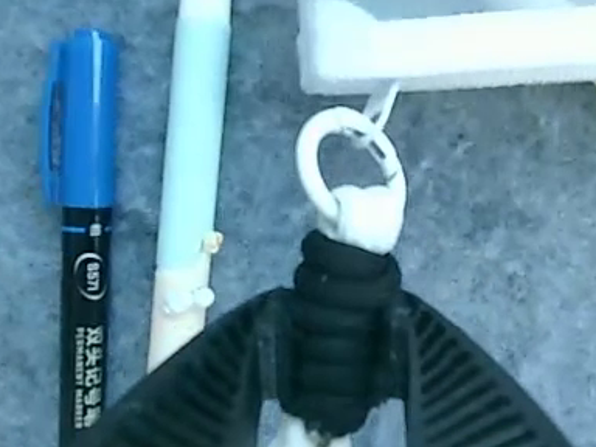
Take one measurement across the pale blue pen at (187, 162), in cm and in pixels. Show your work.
Physical span ≈ 1.3 cm
Endpoints: (163, 160), (219, 165)
Apparent span = √((219 - 163)² + (165 - 160)²) = 56 px
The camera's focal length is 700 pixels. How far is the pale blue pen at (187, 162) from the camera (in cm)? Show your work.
Distance from the camera = focal length × physical span / apparent span = 700 × 1.3 / 56 = 16.2 cm
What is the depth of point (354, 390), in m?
0.117
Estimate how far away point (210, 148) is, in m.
0.161
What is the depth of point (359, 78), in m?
0.147
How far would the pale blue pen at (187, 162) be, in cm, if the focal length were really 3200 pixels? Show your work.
Distance from the camera = focal length × physical span / apparent span = 3200 × 1.3 / 56 = 74.3 cm
